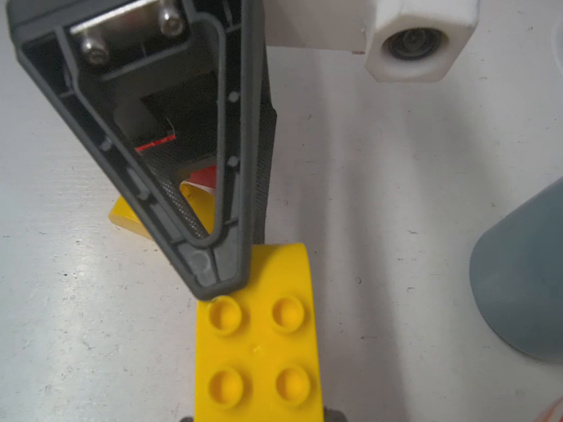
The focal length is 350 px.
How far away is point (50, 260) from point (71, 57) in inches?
5.52

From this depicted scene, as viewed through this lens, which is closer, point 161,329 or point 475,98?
point 161,329

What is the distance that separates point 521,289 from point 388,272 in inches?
2.37

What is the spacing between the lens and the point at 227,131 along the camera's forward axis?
95mm

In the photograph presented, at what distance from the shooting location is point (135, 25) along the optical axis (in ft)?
0.292

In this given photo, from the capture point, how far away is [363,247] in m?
0.218

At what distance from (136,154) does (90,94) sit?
19 millimetres

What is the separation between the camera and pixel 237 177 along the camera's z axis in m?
0.094

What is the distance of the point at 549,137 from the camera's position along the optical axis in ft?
0.920

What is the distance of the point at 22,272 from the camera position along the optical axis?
17.8 cm

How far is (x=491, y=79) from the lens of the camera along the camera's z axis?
29.9cm

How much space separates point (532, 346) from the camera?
19.3cm

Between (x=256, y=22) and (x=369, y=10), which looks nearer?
(x=256, y=22)

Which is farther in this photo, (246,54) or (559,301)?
(559,301)

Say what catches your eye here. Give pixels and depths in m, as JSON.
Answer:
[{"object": "yellow lego brick", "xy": [257, 379], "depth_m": 0.085}, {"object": "blue-grey cup", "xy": [560, 271], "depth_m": 0.158}]

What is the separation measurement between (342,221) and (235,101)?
143 millimetres

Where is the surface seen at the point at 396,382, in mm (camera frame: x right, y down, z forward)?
(58, 82, 187)

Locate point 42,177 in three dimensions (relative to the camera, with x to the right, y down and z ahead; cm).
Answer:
(-15.0, -2.0, 20.5)
